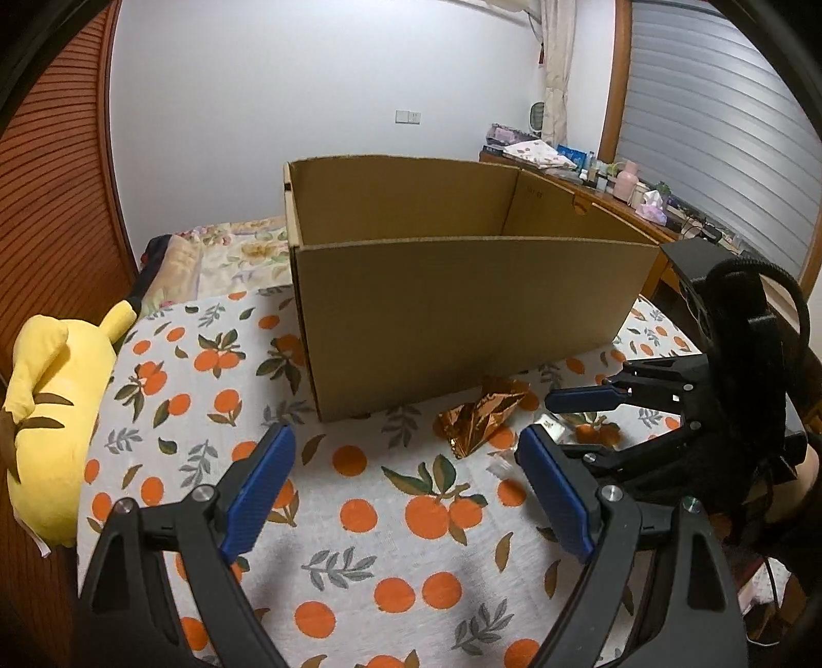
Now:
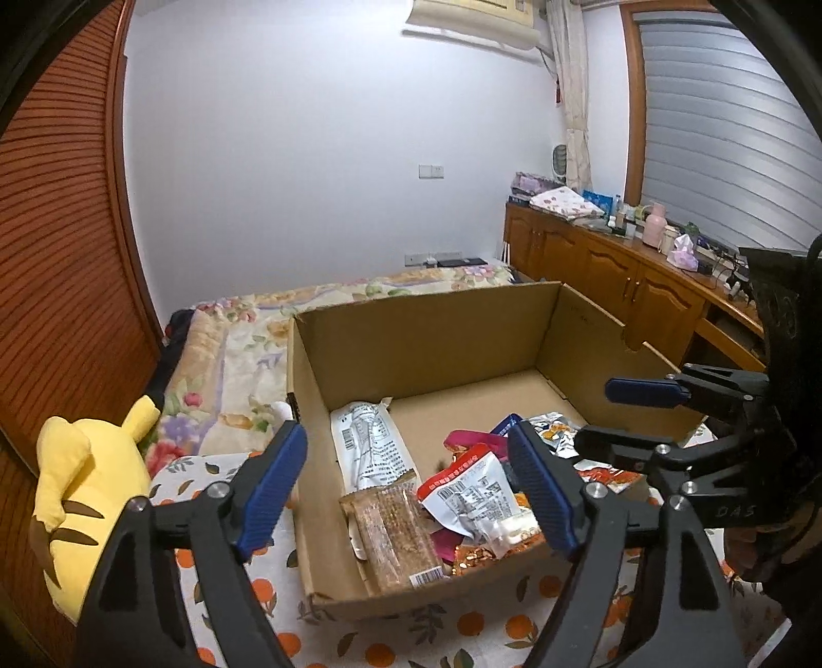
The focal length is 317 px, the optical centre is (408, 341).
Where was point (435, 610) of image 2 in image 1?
[408, 410]
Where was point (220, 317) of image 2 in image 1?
[197, 240]
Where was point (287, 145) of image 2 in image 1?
[268, 87]
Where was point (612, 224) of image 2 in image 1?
[583, 177]
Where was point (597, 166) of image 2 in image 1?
[573, 124]
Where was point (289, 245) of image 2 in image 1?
[263, 183]
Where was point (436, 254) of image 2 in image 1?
hidden
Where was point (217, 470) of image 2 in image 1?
[196, 310]
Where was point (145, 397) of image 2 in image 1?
[123, 301]
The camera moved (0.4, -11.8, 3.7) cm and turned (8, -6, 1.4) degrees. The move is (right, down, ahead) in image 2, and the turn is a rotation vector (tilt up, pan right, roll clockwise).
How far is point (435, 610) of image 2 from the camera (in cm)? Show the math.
Match in image 1: (408, 410)
Lens distortion: too large to triangulate
Estimated depth ≈ 16.5 cm
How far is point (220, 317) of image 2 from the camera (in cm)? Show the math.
Match in image 1: (197, 240)
Lens distortion: too large to triangulate
Estimated depth ≈ 95.2 cm
